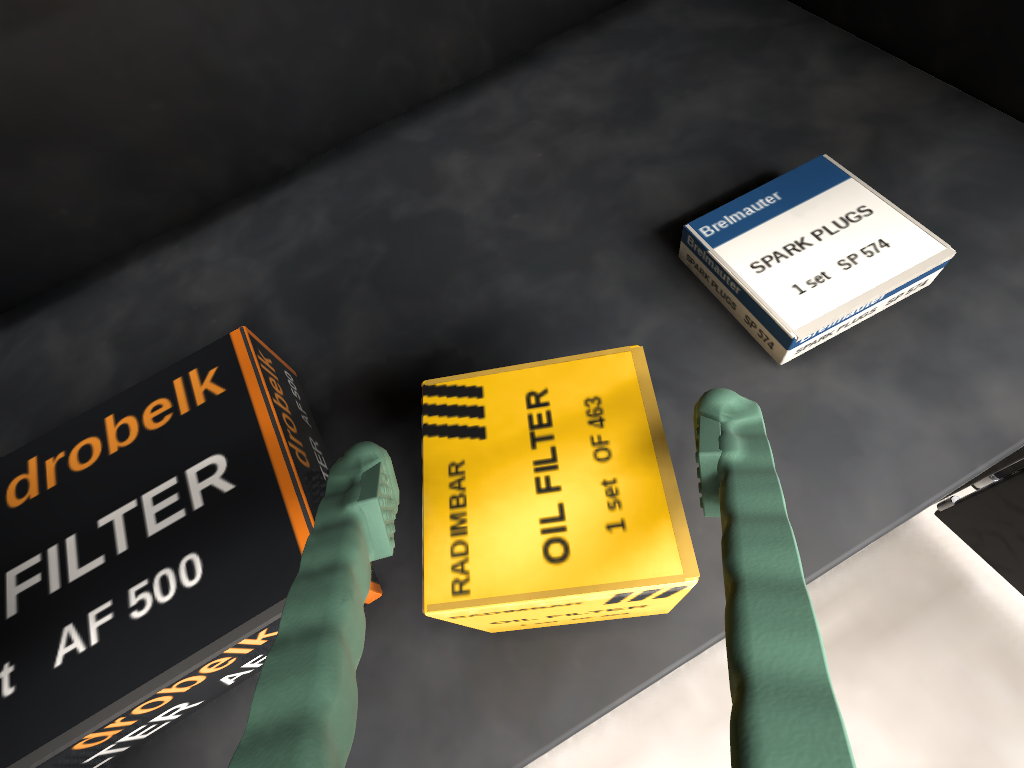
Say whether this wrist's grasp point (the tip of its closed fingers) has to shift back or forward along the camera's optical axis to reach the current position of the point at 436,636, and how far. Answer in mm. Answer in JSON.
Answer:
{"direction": "forward", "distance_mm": 81}

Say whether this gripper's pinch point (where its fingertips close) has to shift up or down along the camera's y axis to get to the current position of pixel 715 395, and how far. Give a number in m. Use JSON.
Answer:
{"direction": "up", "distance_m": 0.018}

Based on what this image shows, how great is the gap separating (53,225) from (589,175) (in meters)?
0.407

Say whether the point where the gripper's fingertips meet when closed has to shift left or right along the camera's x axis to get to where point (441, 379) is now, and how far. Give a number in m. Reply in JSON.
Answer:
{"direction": "left", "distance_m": 0.036}

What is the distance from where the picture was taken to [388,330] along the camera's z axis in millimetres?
347

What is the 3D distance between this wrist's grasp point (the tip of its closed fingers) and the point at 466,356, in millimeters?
163

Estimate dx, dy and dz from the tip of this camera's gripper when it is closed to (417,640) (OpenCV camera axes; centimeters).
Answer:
(-5.5, 10.3, 8.2)

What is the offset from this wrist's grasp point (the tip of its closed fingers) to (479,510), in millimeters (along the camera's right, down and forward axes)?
(-20, 21, 3)

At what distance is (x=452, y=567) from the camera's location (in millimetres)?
168

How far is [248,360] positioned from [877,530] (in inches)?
12.76

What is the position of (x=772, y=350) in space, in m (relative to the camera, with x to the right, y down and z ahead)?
(0.142, -0.018, 0.285)

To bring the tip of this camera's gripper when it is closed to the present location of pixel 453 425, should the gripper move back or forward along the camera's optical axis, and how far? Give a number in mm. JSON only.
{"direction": "forward", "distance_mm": 20}

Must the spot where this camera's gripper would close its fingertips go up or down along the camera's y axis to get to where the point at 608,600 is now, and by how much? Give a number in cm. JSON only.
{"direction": "down", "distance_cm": 4.9}

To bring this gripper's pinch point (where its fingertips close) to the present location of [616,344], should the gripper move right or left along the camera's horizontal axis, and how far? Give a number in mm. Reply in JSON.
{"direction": "right", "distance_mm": 53}

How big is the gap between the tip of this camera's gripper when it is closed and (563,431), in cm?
1.5

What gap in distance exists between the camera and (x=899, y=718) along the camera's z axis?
0.560 metres

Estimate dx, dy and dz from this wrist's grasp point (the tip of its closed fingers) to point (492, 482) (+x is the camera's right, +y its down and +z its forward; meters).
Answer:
(-0.016, 0.012, 0.007)

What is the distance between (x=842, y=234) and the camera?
286 mm

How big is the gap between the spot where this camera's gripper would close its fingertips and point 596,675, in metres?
0.128

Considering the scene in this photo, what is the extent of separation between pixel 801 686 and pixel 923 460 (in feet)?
0.811
